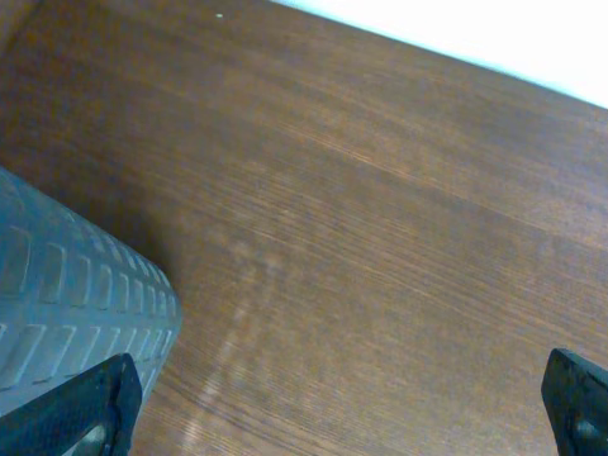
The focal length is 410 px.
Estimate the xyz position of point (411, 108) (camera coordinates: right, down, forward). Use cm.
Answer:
(11.2, -12.6, 42.2)

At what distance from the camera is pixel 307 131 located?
431 millimetres

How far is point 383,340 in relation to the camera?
364 mm

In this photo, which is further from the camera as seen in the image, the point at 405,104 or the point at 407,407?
the point at 405,104

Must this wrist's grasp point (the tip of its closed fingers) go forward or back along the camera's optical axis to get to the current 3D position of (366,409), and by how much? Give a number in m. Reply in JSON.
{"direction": "forward", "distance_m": 0.255}

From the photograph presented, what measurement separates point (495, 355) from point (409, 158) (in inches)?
7.95

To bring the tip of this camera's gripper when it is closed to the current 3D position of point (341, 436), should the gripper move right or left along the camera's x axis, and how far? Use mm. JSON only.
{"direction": "right", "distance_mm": 23}

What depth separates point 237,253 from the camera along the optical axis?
0.405 m

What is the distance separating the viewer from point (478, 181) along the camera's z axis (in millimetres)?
391

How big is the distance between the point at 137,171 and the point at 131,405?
1.252 feet

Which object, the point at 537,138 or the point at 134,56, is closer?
the point at 537,138

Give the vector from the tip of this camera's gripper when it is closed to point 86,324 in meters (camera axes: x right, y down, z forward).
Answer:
(-0.120, 0.016, 0.128)

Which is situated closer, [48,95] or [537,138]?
[537,138]

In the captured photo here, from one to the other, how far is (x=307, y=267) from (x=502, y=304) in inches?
7.19

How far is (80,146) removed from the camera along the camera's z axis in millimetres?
461

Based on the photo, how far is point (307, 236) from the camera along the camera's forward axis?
40.0cm

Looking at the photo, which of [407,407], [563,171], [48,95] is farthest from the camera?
[48,95]

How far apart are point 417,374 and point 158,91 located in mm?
396

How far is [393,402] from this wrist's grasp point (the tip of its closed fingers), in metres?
0.288

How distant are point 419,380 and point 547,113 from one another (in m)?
0.298

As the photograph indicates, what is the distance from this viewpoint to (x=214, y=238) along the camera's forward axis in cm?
41.2

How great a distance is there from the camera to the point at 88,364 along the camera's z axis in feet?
0.762

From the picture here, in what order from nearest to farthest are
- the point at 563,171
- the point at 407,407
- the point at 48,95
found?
the point at 407,407 → the point at 563,171 → the point at 48,95

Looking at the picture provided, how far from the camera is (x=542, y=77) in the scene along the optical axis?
0.404 m

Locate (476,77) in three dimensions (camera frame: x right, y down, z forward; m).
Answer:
(0.184, -0.160, 0.422)

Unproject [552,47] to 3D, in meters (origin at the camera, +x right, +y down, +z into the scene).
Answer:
(0.236, -0.172, 0.367)

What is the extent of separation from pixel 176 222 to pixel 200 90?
0.150m
